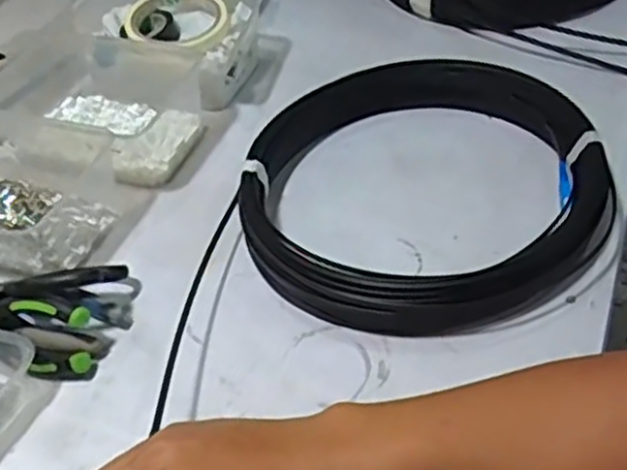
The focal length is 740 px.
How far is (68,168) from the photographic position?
67.8cm

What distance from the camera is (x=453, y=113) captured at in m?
0.660

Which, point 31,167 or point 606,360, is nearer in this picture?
point 606,360

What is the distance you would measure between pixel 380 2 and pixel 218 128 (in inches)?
10.17

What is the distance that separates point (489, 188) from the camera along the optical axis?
1.913 feet

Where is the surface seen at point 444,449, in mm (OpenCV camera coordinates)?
(65, 105, 353)

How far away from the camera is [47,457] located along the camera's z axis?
0.476 m

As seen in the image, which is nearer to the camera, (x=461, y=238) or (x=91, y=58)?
(x=461, y=238)

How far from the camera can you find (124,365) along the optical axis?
1.710 ft

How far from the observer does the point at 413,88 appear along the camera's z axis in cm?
65.3

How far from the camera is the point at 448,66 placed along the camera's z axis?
64.0 cm

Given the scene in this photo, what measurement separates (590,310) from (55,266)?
0.397 m

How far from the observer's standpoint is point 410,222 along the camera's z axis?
566mm

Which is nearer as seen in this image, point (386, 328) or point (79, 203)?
point (386, 328)

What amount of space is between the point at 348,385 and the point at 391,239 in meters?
0.130

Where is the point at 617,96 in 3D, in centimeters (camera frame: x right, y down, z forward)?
(27.0, -12.3, 63.4)

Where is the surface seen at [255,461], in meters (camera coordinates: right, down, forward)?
(-0.026, 0.105, 0.342)

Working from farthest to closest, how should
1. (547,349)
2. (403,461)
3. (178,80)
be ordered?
1. (178,80)
2. (547,349)
3. (403,461)

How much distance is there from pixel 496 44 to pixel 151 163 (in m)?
0.349

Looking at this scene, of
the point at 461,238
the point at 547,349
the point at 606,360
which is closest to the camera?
the point at 606,360

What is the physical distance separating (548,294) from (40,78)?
21.68 inches

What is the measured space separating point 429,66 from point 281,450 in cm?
40.0

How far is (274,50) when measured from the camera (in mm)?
784
